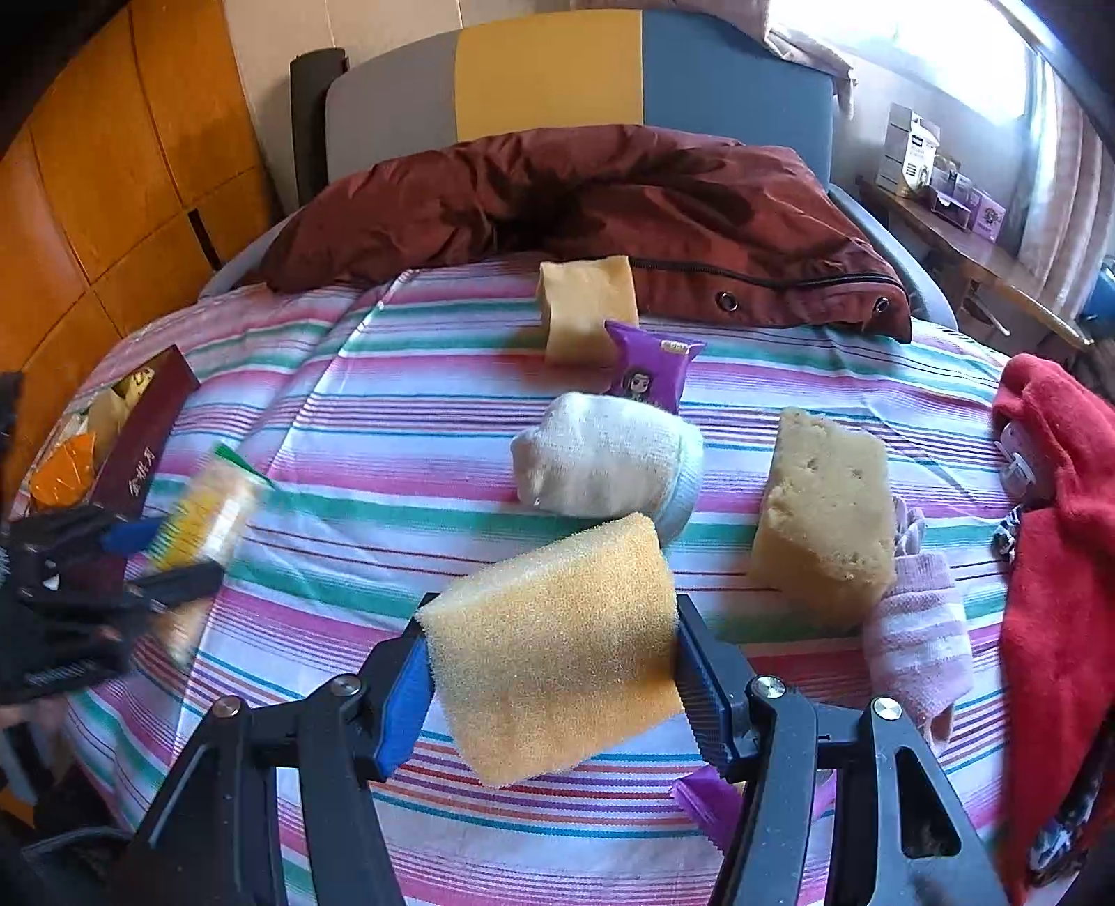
1. Can you estimate how wide the rolled white sock actually is, in meters?
0.05 m
2. What's the depth to the dark red jacket, in meters?
0.27 m
3. Looking at this picture, how long is the rolled white sock, in meters?
0.08 m
4. Out of the bed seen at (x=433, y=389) and the rectangular yellow foam sponge, which one is the farther away?
the bed
